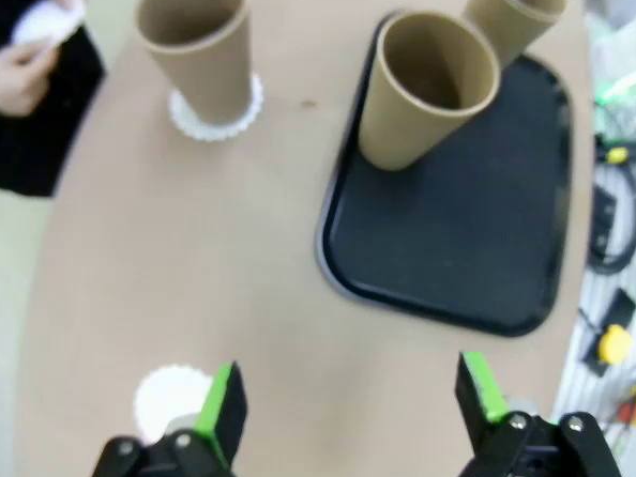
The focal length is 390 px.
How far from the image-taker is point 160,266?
35.9 cm

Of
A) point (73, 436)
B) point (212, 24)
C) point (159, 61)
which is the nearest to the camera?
point (159, 61)

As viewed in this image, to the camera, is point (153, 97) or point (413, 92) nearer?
point (413, 92)

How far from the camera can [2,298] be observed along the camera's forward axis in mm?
1138

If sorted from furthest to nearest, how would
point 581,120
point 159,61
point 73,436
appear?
point 581,120 → point 73,436 → point 159,61

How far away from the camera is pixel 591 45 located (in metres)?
0.578

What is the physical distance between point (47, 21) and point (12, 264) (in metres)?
1.283

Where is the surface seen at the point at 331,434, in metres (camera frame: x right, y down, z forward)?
(0.013, 0.191, 0.348)

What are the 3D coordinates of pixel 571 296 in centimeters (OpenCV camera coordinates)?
(28.7, 6.6, 37.5)

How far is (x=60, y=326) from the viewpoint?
0.346 metres

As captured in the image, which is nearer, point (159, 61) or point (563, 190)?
point (159, 61)

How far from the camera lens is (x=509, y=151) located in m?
0.391

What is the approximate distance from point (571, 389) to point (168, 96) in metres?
0.706

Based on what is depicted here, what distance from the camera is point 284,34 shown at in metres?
0.398

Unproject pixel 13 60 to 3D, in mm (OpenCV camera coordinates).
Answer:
(-300, -175, 269)

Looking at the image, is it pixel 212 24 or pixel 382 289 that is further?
pixel 382 289

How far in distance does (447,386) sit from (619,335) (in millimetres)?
383

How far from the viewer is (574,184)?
392mm

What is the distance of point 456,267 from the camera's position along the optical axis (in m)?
0.371

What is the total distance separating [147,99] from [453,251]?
1.182ft

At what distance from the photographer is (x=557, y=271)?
0.367 meters

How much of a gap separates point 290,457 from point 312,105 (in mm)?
356

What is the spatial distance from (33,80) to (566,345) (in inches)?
24.94
